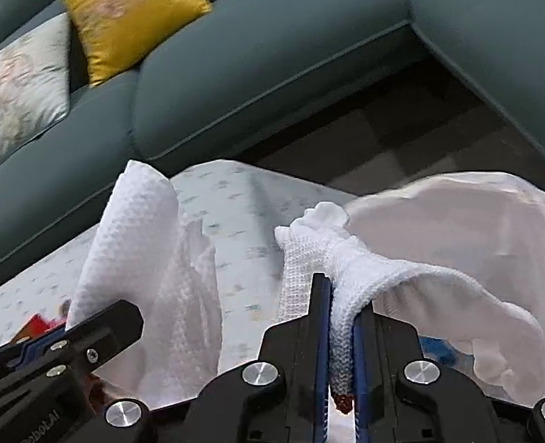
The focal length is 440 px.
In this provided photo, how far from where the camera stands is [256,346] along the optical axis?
0.383 m

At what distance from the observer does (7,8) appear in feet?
4.130

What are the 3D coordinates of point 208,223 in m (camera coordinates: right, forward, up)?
(-0.076, 0.518, -0.003)

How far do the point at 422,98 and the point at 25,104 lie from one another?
3.866 feet

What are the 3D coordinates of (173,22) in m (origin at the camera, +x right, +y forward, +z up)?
(-0.295, 1.127, 0.547)

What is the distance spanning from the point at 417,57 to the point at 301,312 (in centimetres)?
96.3

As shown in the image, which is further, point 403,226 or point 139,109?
point 139,109

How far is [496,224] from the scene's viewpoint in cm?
36.2

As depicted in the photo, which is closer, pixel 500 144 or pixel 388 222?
pixel 388 222

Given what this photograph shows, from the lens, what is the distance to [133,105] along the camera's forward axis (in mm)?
1029

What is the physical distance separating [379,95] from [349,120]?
124mm

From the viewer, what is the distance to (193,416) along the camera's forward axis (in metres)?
0.071

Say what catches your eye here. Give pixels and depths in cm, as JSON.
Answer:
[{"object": "white trash bag", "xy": [488, 270], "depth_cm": 41.0}]

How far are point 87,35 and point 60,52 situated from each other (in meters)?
0.115

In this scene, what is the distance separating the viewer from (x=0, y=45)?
4.336 ft

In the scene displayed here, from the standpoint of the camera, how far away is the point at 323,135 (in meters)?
1.226

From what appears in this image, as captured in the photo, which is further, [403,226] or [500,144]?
[500,144]

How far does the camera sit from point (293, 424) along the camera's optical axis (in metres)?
0.073
